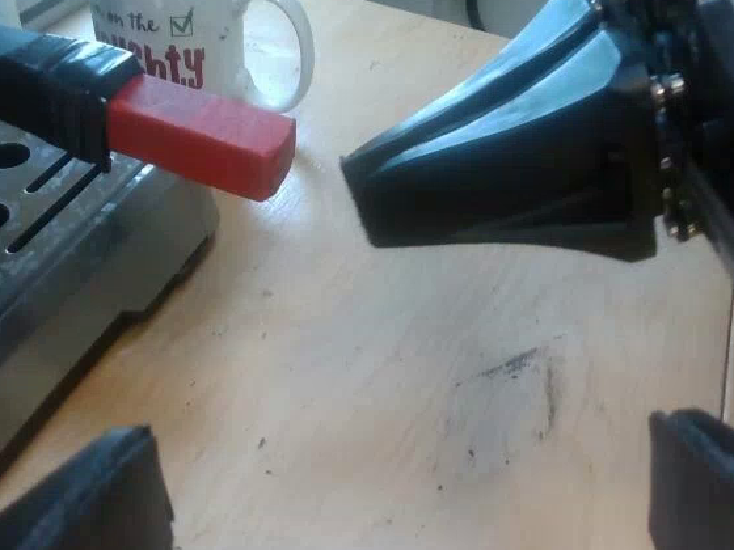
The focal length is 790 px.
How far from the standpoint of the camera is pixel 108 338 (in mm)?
349

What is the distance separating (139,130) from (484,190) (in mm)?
95

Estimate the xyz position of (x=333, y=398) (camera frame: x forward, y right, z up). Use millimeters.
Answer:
(335, -14, -52)

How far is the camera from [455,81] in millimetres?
536

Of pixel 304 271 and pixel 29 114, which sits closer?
pixel 29 114

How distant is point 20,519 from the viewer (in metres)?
0.089

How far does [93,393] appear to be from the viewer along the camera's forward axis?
32.7cm

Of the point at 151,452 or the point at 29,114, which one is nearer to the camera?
the point at 151,452

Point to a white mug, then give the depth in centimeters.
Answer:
[203, 25], 41.9 centimeters

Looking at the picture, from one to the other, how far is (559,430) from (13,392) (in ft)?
0.695

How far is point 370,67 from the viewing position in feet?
1.774

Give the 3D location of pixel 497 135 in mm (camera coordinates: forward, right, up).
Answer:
(180, 29, 31)

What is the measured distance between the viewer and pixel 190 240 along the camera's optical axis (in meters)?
0.367

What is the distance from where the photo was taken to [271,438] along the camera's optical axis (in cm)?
31.8

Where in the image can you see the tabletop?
(387, 352)

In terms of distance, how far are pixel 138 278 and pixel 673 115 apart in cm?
23.5

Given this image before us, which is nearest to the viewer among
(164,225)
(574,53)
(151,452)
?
(151,452)

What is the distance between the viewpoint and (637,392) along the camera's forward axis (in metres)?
0.351

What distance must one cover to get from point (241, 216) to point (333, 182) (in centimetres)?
5.9
